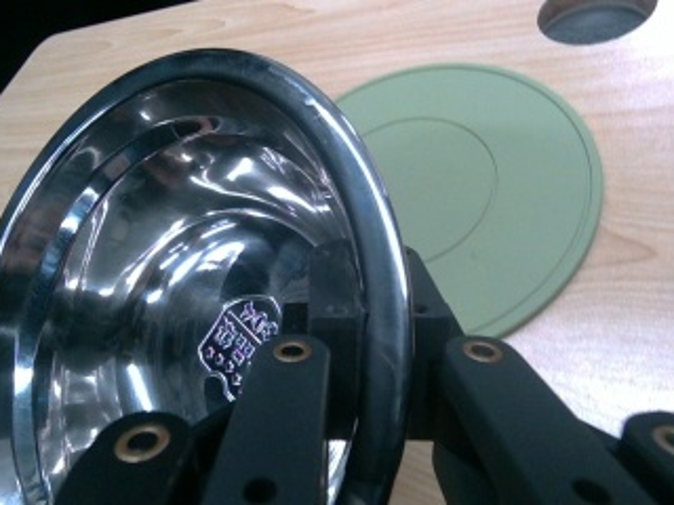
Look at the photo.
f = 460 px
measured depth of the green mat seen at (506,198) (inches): 7.5
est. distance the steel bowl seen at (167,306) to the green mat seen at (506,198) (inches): 5.6
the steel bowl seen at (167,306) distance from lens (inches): 6.8
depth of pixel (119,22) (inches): 17.4
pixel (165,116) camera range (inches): 5.7
